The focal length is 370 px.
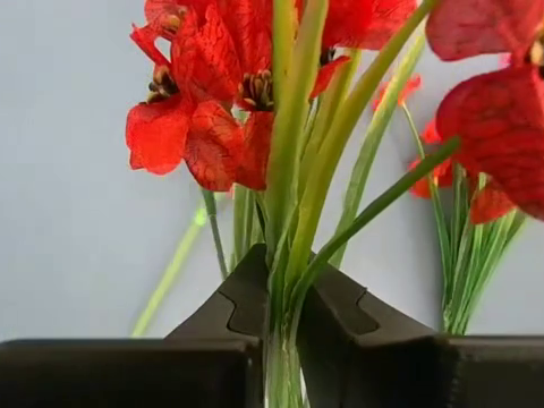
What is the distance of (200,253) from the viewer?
0.295m

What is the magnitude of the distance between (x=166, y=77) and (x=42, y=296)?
1.024ft

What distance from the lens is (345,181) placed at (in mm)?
272

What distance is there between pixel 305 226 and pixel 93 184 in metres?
0.266

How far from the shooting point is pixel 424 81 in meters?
0.263

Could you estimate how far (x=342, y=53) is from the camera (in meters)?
0.089

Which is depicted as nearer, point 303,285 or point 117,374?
point 117,374

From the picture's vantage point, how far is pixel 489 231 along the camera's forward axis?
24.8 cm

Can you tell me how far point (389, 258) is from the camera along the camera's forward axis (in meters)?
0.276

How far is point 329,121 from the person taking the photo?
89 mm

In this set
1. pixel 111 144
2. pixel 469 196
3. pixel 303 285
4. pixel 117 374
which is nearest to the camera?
pixel 117 374

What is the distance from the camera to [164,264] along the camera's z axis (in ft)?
0.982

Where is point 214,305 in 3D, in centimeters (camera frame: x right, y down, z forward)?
(-1.1, 1.9, 6.9)

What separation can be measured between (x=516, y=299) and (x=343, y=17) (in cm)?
26.0

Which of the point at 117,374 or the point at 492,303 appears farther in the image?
the point at 492,303

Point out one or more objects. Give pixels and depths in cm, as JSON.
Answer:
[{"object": "red blooms", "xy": [202, 112], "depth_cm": 8.7}]

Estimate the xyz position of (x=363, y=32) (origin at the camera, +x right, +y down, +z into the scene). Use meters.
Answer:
(0.021, -0.040, 0.087)

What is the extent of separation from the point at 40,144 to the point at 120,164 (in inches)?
3.09
